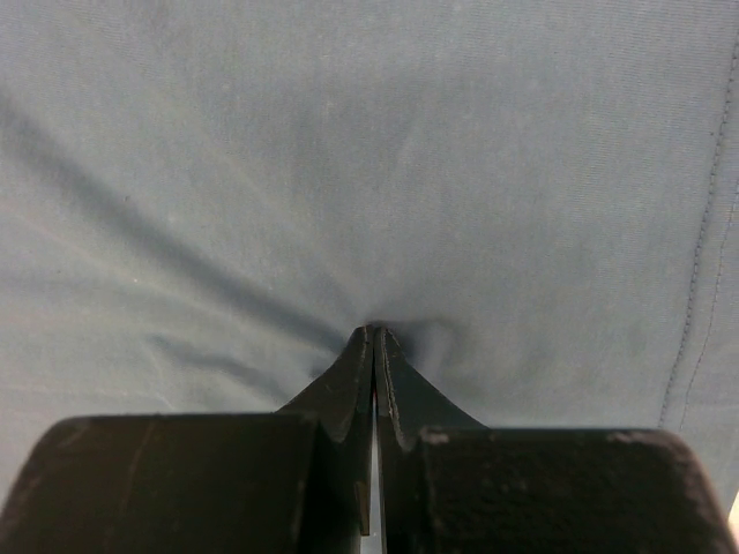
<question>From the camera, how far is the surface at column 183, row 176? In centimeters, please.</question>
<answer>13.5 centimeters</answer>
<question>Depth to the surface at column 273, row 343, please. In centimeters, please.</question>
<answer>15.3 centimeters</answer>
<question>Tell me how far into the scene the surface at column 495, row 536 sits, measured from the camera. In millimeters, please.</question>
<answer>29 millimeters</answer>
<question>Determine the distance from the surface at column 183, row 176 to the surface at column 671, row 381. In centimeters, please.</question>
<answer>16.9 centimeters</answer>
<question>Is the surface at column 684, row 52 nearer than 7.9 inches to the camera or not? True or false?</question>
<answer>true</answer>
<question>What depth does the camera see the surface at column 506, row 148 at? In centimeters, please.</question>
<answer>12.6 centimeters</answer>
